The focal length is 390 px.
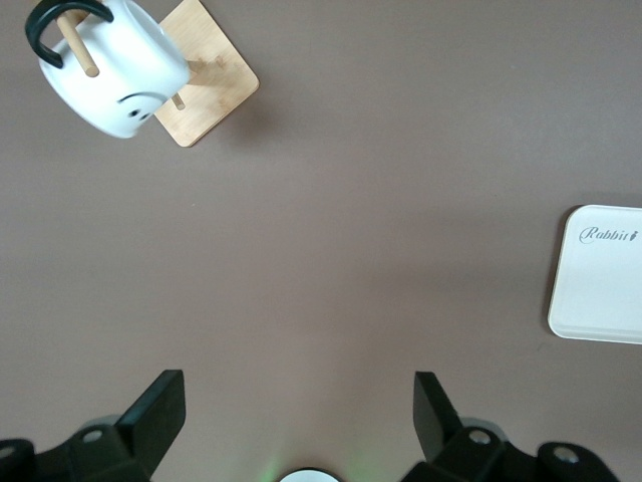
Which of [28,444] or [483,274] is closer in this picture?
[28,444]

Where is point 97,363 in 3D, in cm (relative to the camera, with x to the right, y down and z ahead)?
(-40.8, 21.2, 69.4)

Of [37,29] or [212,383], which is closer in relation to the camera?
[37,29]

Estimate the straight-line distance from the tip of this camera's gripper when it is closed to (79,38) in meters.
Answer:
0.301

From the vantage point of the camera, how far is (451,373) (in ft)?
2.193

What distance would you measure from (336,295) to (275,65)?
37.4 centimetres

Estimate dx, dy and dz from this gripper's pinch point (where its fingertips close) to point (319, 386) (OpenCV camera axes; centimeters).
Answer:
(0.2, 18.6, 51.9)

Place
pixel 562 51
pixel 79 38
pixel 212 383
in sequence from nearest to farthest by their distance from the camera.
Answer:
1. pixel 79 38
2. pixel 562 51
3. pixel 212 383

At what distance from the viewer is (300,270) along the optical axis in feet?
2.120

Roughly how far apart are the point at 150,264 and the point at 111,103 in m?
0.384

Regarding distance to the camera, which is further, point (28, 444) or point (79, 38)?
point (79, 38)

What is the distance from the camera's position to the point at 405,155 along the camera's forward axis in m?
0.604

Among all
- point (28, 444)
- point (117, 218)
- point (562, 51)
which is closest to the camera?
point (28, 444)

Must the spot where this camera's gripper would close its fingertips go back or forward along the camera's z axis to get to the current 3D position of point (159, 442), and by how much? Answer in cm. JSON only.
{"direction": "back", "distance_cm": 3.5}

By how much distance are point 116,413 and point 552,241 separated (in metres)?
0.818

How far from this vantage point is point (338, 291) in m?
0.650

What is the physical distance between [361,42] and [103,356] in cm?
68.5

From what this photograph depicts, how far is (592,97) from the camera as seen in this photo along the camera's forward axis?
576 mm

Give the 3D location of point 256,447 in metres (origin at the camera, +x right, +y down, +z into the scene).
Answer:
(-0.125, 0.373, 0.713)

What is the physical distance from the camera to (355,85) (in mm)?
588

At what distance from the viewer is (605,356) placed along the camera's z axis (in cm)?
65.1

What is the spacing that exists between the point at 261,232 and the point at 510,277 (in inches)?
16.27

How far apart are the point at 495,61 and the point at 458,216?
9.22 inches

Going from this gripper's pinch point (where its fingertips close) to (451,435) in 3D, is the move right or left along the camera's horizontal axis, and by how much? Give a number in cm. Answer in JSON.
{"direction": "right", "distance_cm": 4.7}

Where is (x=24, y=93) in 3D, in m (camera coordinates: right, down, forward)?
(-0.475, -0.240, 0.612)

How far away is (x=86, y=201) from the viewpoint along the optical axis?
0.640 metres

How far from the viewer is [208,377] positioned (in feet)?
2.264
